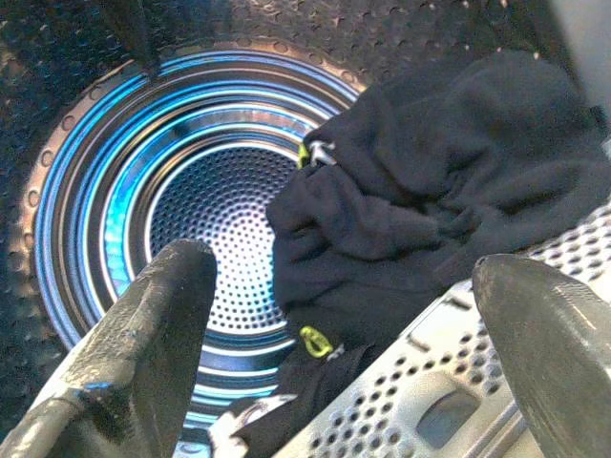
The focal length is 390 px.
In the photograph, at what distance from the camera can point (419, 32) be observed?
481 mm

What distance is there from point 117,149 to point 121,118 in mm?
47

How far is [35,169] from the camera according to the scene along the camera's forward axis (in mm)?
521

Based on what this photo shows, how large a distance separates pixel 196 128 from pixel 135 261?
0.24 meters

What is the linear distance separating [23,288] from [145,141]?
0.27m

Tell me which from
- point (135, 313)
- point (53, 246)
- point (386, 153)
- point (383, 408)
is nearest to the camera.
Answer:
point (135, 313)

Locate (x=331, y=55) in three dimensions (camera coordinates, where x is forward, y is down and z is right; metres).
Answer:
(0.598, -0.265, 0.035)

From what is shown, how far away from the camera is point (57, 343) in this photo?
19.45 inches

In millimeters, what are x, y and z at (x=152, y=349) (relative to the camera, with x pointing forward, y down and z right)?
(61, 19, -24)

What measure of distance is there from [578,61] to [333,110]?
0.41 meters

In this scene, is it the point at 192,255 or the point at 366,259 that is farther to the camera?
the point at 366,259

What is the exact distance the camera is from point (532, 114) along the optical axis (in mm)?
191

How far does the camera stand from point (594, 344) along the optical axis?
6.0cm

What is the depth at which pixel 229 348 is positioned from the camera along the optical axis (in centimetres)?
60.9

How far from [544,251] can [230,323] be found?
521mm

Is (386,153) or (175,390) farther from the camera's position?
(386,153)

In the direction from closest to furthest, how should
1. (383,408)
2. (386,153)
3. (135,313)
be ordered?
1. (135,313)
2. (383,408)
3. (386,153)

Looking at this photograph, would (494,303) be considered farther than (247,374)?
No

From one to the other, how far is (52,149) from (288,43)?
376 mm

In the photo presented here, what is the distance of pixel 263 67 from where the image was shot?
24.53 inches

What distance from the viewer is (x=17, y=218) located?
507 mm

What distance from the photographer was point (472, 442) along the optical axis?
13.0cm

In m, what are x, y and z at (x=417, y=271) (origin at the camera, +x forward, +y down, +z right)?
(0.217, 0.024, 0.061)
